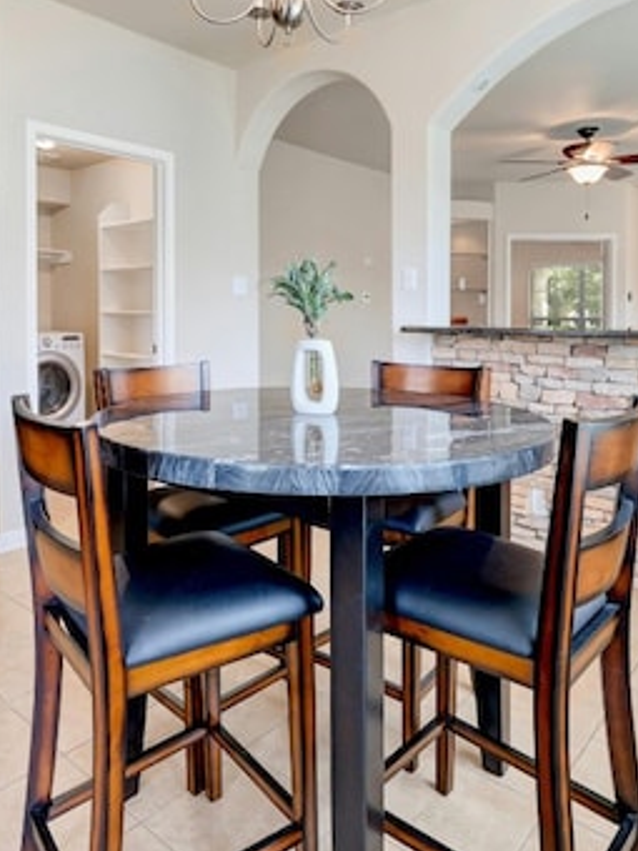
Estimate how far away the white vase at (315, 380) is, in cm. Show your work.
Opposite edges: (316, 336), (316, 415)
Actual size ≈ 19.2 cm
Size in pixels = 415 - 336 = 79 px
Focal length ≈ 700 px
Depth = focal length × actual size / size in pixels = 700 × 19.2 / 79 = 170.1 cm
